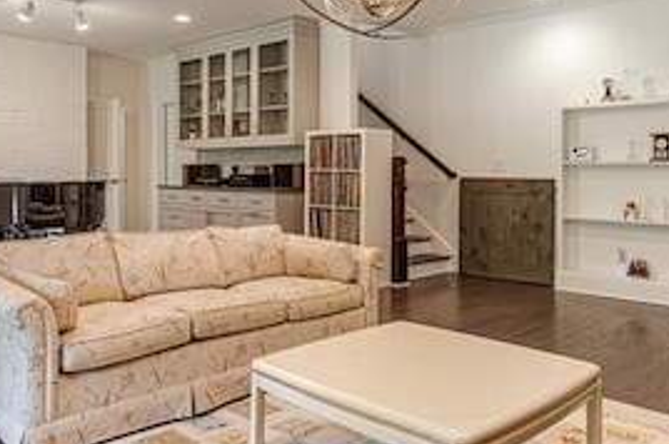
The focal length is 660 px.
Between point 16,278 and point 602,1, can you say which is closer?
point 16,278

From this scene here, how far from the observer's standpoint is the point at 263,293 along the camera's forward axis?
3662 millimetres

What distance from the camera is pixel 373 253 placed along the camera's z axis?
4.13 meters

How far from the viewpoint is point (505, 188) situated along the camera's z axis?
277 inches

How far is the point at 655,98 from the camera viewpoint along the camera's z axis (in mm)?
5871

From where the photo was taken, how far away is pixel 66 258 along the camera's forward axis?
11.0ft

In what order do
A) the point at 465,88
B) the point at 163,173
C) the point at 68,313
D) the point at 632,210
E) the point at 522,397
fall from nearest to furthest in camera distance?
the point at 522,397 < the point at 68,313 < the point at 632,210 < the point at 465,88 < the point at 163,173

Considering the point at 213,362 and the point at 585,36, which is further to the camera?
the point at 585,36

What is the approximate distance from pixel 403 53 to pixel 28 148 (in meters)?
4.65

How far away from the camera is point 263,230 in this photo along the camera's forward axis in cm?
432

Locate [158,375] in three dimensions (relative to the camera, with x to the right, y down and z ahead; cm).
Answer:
(-81, 69, 296)

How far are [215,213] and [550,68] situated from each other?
12.6 feet

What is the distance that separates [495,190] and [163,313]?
15.7 feet

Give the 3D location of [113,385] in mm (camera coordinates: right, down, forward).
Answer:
(-962, 699, 2792)

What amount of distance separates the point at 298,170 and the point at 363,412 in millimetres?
4948

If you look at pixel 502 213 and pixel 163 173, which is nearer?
pixel 502 213

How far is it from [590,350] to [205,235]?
2.57m

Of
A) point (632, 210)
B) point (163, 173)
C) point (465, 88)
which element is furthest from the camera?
point (163, 173)

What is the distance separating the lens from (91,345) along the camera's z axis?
2.67 m

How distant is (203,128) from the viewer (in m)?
8.06

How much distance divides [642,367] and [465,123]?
3.81 m

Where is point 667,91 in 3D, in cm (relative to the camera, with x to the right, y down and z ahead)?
(285, -115, 588)

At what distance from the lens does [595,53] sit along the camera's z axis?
6.31m
